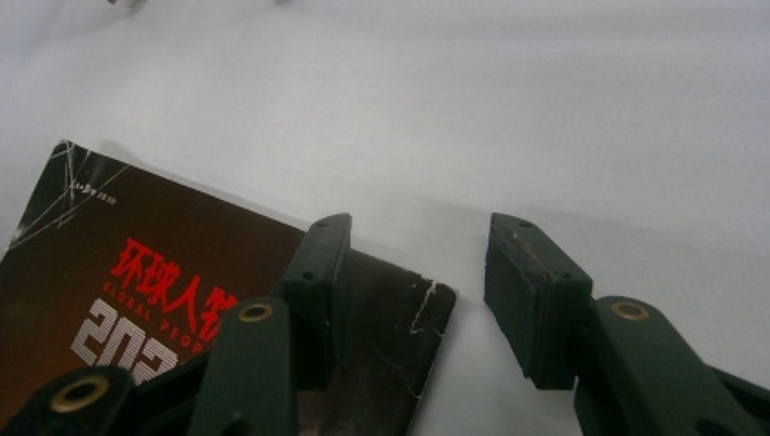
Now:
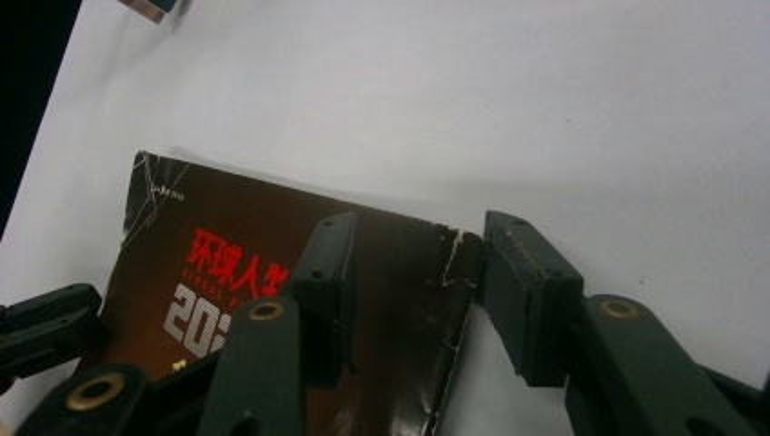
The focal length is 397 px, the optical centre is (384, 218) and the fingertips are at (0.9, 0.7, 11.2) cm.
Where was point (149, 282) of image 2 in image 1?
[55, 292]
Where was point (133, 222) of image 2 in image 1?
[36, 218]
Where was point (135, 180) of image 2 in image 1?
[50, 172]
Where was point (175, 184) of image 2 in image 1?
[105, 184]
